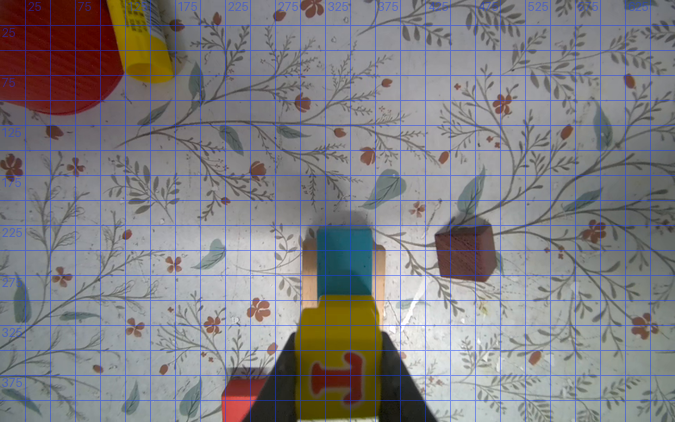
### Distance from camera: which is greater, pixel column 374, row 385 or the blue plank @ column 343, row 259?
The blue plank @ column 343, row 259.

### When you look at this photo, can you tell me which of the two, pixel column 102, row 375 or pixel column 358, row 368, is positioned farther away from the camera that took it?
Pixel column 102, row 375.

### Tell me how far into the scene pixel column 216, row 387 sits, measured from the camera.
7.0 inches.

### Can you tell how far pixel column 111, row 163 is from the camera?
6.6 inches.

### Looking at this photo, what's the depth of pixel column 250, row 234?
6.7 inches.

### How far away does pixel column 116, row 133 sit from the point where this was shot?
6.5 inches.

